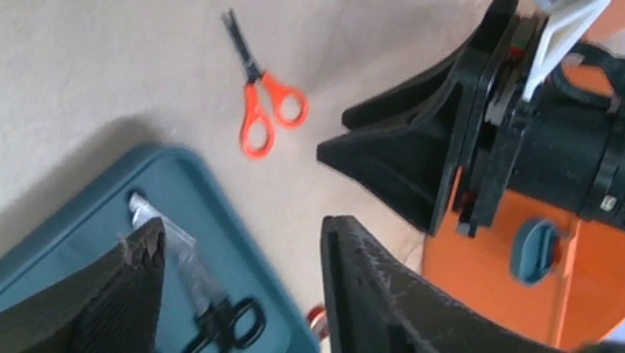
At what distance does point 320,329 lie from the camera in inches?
17.44

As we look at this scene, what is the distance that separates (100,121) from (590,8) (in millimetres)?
223

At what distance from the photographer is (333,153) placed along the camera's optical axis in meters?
0.324

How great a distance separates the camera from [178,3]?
29.7cm

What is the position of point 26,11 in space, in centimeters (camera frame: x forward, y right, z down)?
(24.8, -12.7, -7.3)

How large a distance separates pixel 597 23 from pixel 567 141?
13.84 inches

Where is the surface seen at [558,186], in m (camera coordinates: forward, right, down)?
(0.260, 0.106, 0.004)

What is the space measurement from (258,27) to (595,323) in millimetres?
388

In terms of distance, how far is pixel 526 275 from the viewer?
419 mm

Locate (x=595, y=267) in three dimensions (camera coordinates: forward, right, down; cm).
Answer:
(55.3, 25.8, 8.2)

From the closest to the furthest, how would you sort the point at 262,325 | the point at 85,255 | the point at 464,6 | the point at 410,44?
1. the point at 85,255
2. the point at 262,325
3. the point at 410,44
4. the point at 464,6

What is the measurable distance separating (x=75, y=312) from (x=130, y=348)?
2.7cm

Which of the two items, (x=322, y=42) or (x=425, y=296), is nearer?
(x=425, y=296)

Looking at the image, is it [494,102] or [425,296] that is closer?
[425,296]

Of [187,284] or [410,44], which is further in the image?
[410,44]

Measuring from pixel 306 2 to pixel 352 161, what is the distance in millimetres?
108

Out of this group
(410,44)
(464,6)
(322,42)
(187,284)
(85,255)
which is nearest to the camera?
(85,255)

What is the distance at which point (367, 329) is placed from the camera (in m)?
0.108

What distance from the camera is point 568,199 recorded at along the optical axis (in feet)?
0.861

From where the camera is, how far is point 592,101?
0.840 feet

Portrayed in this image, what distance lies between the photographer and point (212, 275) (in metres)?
0.360

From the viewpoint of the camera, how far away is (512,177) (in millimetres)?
268

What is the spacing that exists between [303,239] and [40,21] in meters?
0.227
